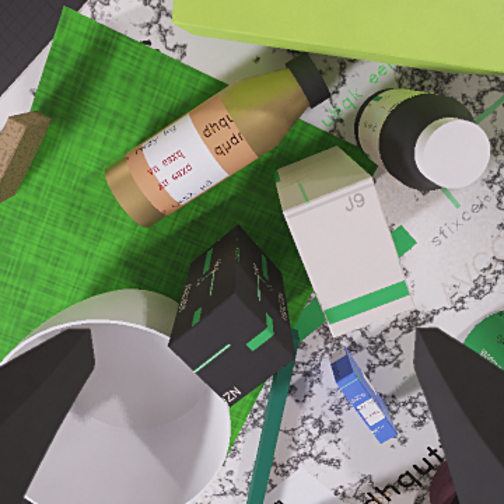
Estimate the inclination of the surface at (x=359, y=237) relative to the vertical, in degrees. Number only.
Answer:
90
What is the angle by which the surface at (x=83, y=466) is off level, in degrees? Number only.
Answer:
79
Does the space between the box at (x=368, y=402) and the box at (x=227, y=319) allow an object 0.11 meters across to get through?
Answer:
No.
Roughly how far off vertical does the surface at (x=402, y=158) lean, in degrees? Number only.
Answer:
25
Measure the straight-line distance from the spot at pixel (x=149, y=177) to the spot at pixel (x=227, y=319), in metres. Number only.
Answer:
0.10
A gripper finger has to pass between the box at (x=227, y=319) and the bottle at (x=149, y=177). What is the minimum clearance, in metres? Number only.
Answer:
0.03
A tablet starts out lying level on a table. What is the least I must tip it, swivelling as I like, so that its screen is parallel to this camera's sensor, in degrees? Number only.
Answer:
19
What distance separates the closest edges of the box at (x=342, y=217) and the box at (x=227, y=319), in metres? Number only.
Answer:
0.02
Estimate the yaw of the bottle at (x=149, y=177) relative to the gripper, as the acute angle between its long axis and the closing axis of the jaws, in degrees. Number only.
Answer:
31
